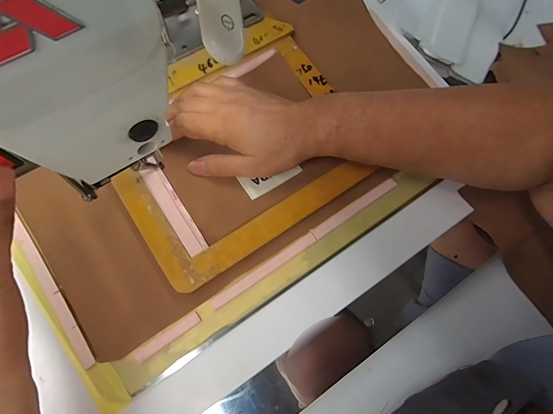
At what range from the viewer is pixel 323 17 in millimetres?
385

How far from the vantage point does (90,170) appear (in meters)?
0.20

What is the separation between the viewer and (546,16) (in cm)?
43.7

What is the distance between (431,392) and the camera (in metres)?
0.24

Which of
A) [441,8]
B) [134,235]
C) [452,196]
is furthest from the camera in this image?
[441,8]

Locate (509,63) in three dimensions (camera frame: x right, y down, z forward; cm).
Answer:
(27.9, -17.2, 37.3)

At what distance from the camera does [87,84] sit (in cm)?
13.7

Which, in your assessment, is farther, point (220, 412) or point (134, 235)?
point (134, 235)

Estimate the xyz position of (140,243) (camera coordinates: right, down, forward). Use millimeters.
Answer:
(-123, 33, 280)

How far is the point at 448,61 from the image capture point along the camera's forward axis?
0.35m

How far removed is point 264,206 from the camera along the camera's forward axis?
0.963 feet

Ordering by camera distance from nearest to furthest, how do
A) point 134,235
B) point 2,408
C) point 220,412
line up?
point 2,408
point 220,412
point 134,235

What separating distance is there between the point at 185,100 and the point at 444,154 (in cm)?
22.9

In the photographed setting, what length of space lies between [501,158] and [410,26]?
0.21 meters

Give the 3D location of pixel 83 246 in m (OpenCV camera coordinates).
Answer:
(-0.172, 0.035, 0.276)

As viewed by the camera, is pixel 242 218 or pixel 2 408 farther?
pixel 242 218

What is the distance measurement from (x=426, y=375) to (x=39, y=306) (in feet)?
1.12

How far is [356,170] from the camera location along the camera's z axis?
30.0cm

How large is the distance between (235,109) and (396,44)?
21.8cm

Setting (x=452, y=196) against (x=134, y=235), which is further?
(x=452, y=196)

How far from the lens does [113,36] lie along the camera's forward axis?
123 mm

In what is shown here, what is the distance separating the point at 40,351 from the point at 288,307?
20.4cm

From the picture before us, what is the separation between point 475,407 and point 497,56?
371 mm
